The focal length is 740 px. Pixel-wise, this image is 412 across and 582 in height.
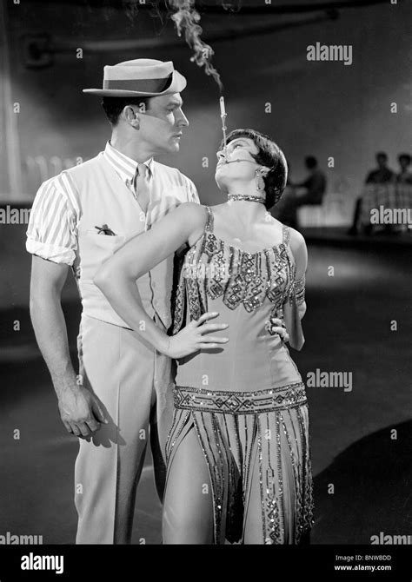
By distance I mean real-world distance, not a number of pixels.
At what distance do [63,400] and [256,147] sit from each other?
1.13 meters

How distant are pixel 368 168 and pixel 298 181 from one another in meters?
0.32

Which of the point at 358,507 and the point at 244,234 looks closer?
the point at 244,234

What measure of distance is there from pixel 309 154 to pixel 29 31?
1310mm

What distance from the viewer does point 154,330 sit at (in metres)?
2.52

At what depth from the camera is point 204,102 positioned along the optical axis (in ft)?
10.3

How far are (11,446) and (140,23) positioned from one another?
1910 mm

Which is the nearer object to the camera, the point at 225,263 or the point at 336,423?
the point at 225,263

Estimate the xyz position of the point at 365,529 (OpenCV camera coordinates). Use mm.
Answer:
(718, 1074, 3312)

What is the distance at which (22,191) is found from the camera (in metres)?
3.13

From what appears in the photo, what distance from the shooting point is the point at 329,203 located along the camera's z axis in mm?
3238

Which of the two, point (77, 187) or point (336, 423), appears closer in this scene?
point (77, 187)

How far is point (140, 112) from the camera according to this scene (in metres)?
2.72

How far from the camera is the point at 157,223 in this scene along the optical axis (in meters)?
2.46

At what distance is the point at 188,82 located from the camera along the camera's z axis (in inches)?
124

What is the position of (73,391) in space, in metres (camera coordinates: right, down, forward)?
(-0.47, 0.36, 2.63)

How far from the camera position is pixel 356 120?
3229 mm

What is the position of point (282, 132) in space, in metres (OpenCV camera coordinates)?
(0.33, -0.69, 3.20)

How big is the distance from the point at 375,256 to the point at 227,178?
107 centimetres

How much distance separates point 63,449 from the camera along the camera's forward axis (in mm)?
3166

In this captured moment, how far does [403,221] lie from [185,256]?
1260mm
